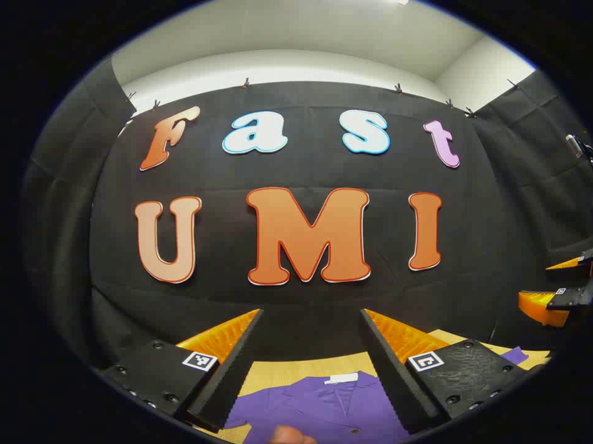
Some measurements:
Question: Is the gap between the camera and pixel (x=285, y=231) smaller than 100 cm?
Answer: yes

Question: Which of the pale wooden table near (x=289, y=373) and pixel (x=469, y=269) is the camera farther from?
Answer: pixel (x=469, y=269)

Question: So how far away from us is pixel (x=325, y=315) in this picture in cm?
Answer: around 55.6 cm

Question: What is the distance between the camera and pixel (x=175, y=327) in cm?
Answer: around 55.8 cm

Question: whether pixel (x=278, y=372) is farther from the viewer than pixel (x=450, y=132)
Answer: no

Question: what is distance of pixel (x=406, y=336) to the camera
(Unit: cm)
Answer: around 8.5 cm

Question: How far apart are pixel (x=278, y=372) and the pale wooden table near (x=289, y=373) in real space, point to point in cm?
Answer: around 4.1 cm

